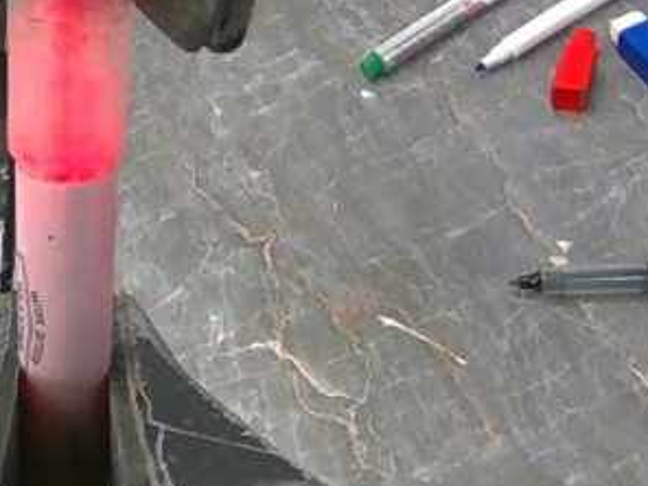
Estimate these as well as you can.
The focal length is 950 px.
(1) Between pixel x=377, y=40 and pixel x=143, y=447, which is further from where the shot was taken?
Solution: It's pixel x=377, y=40.
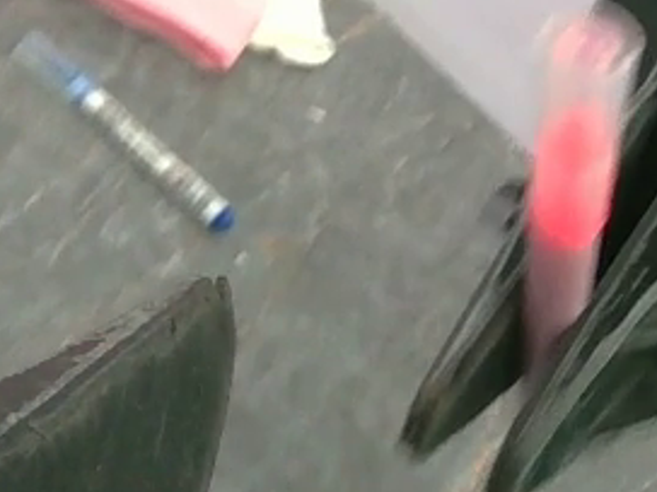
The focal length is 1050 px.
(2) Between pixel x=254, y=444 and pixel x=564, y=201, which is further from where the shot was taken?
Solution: It's pixel x=254, y=444.
